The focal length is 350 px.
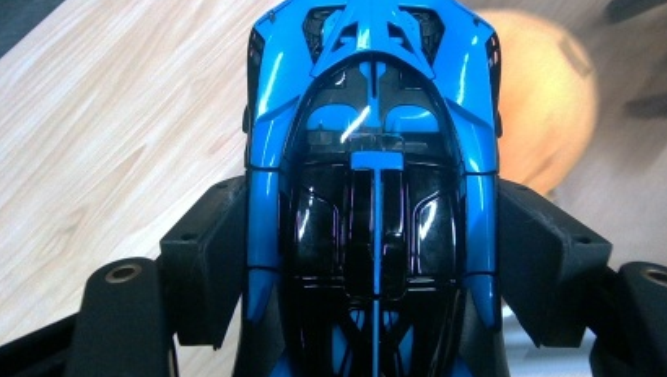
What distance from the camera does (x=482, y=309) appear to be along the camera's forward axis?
80 millimetres

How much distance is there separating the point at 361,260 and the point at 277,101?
4.5 centimetres

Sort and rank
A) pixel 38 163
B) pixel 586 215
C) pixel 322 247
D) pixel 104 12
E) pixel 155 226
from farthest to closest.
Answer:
pixel 104 12
pixel 38 163
pixel 155 226
pixel 586 215
pixel 322 247

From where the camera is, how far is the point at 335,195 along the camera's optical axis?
85 millimetres

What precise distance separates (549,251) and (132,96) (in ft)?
1.197

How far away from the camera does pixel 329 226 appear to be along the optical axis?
84 millimetres

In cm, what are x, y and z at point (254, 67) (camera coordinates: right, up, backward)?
(-2.1, 3.3, -9.5)

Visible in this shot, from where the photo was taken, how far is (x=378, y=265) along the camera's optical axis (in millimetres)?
81

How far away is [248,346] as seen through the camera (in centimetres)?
7.9

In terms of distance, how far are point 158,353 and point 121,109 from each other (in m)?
0.346

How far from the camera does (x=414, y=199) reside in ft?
0.278

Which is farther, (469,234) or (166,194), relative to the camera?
(166,194)

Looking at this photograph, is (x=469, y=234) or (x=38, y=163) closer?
(x=469, y=234)

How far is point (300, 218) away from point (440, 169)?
0.036 metres

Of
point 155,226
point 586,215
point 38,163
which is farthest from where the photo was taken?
point 38,163

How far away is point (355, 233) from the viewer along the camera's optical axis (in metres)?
0.082

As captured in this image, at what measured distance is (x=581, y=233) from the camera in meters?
0.070

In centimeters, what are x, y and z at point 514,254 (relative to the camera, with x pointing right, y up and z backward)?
(4.2, -1.5, -8.2)

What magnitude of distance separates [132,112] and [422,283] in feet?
1.101

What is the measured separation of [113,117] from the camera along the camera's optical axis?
32.9cm

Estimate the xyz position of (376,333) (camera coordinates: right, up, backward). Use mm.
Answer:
(10, -33, -80)
